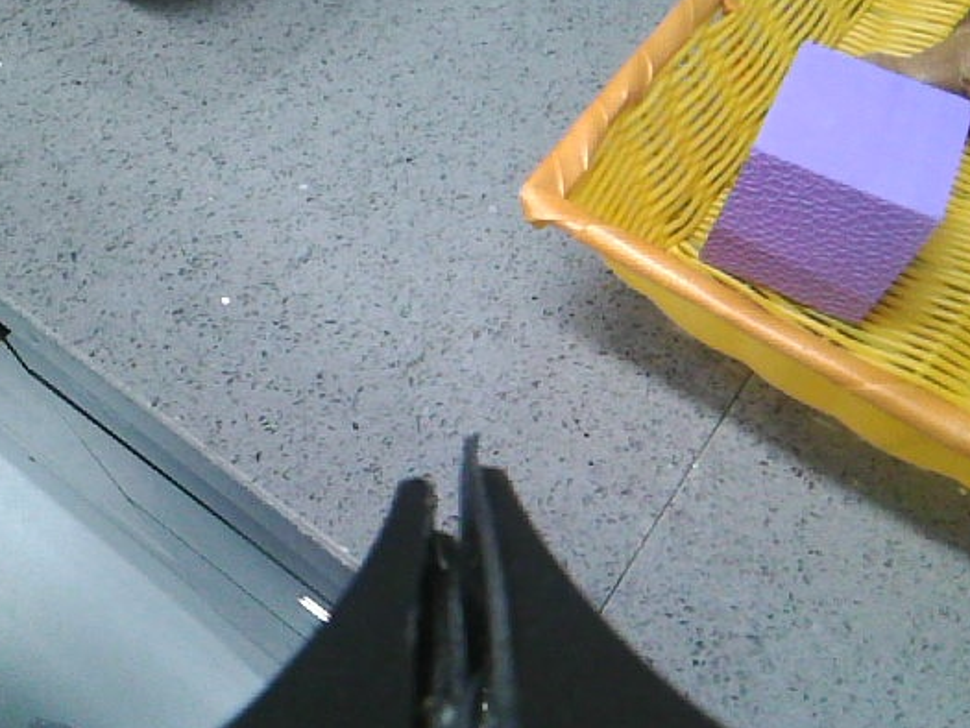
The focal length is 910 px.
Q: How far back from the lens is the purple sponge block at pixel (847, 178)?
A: approx. 283mm
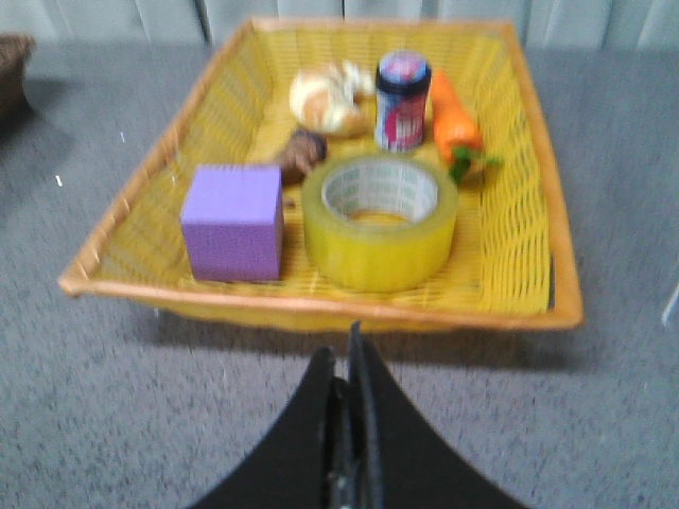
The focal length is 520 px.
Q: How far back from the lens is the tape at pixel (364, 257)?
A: approx. 337mm
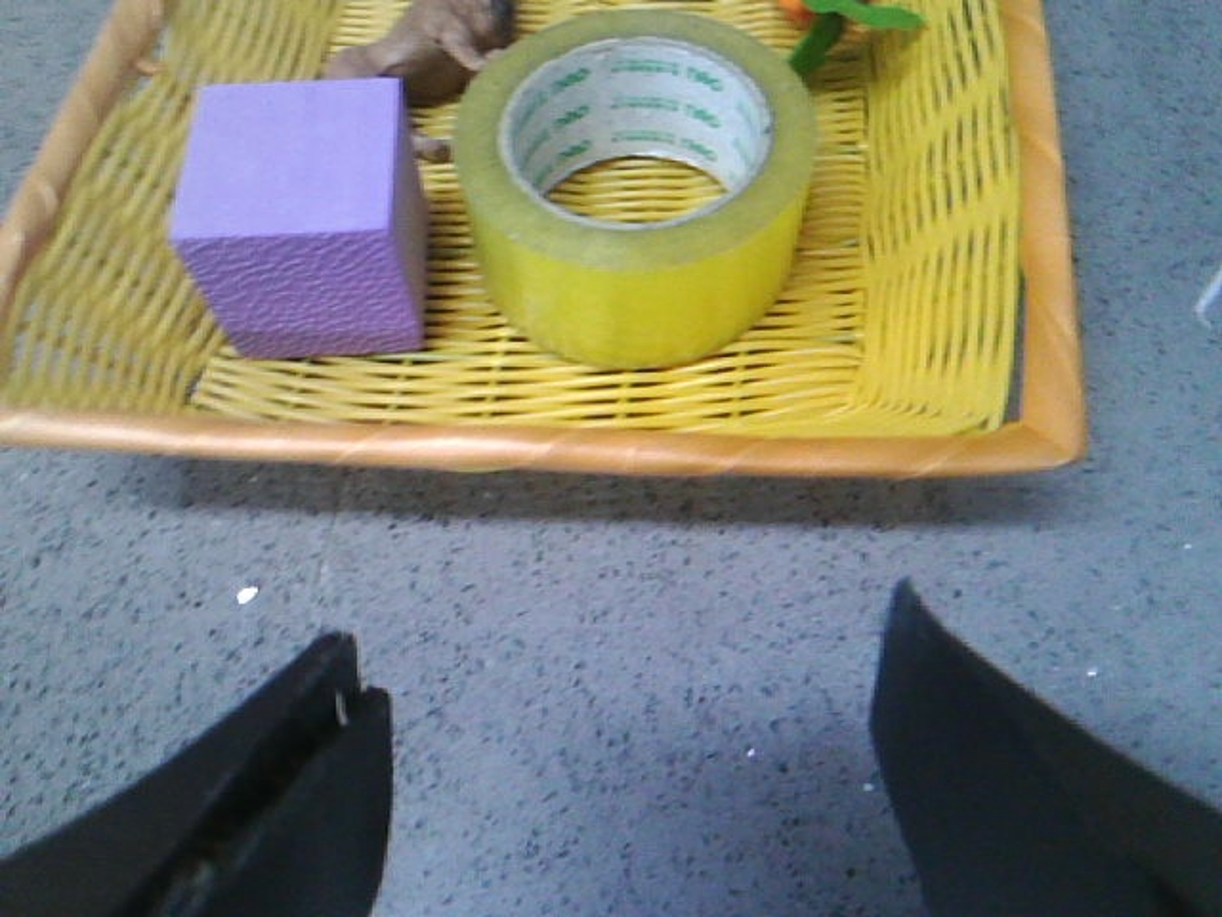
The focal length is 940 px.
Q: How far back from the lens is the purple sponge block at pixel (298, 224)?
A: approx. 258mm
